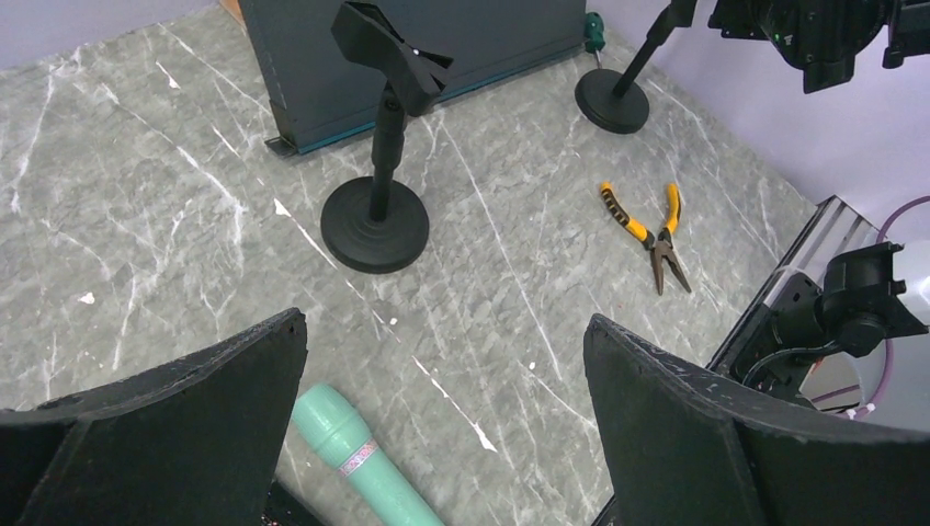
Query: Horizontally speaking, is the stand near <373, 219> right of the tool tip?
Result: no
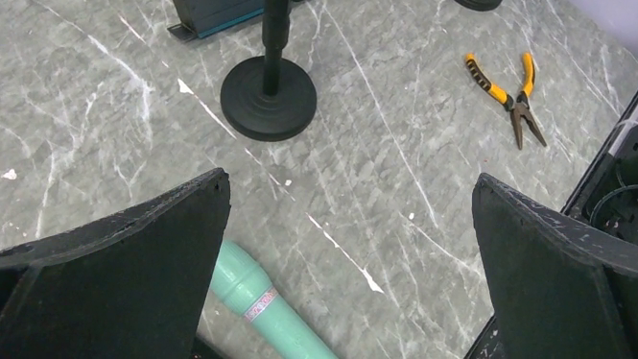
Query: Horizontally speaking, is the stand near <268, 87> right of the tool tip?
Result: no
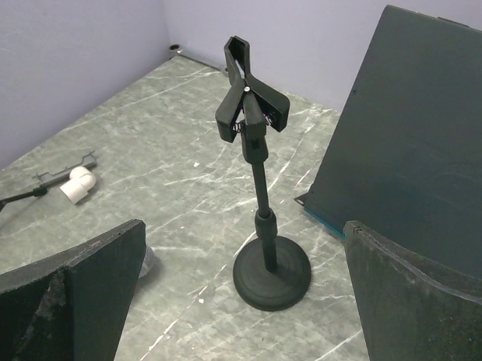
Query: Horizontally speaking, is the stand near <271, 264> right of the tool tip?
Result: yes
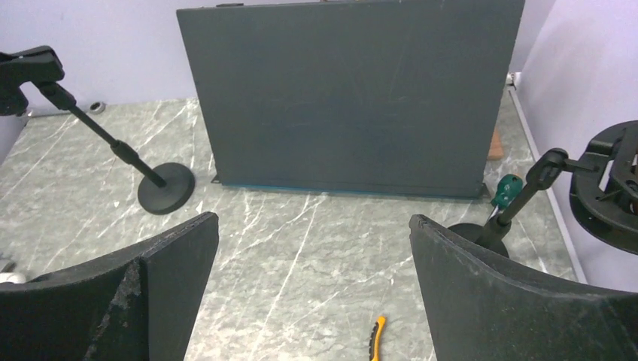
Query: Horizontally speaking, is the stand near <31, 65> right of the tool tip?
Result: no
